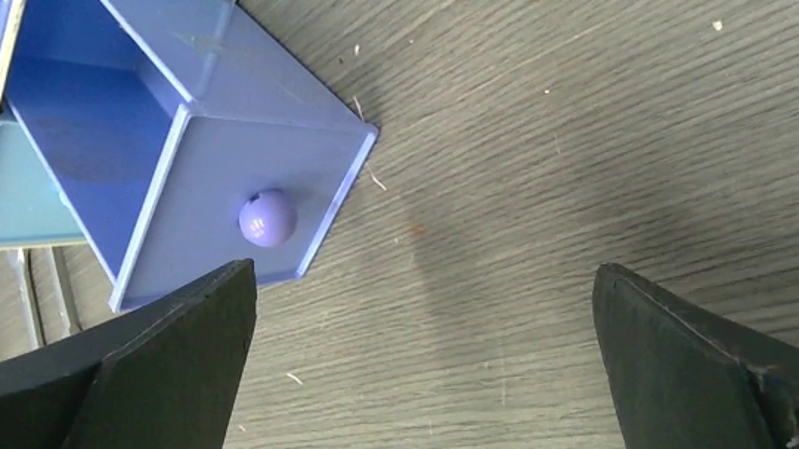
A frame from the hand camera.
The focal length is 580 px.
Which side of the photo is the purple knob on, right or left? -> left
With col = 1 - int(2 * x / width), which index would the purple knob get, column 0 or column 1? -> column 1
